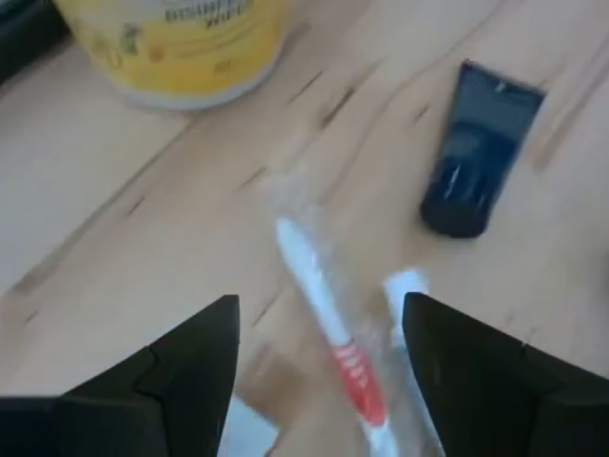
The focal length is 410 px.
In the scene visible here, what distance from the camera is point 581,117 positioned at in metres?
0.224

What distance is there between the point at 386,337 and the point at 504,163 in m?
0.092

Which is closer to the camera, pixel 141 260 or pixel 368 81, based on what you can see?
pixel 141 260

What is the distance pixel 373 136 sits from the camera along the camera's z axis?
0.700 feet

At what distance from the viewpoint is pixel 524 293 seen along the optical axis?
187 mm

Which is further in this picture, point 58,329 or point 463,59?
point 463,59

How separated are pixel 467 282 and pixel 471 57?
0.132 m

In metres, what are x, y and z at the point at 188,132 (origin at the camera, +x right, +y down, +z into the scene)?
(-0.060, -0.049, 0.209)

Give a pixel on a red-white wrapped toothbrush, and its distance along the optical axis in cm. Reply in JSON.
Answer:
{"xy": [317, 311], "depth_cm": 17.8}

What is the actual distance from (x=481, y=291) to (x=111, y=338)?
0.537 feet

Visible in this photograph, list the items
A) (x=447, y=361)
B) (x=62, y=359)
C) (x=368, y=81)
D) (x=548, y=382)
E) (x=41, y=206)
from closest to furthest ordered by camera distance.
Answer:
1. (x=548, y=382)
2. (x=447, y=361)
3. (x=62, y=359)
4. (x=41, y=206)
5. (x=368, y=81)

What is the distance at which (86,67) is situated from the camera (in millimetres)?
220

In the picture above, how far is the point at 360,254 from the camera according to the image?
190 millimetres

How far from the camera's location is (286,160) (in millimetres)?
206

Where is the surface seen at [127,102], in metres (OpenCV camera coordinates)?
(-0.094, -0.067, 0.213)

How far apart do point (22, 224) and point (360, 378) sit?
0.168 metres

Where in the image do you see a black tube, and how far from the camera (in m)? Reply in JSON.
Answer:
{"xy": [478, 184], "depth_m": 0.175}

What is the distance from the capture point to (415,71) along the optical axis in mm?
230

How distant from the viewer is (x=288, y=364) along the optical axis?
17.1cm
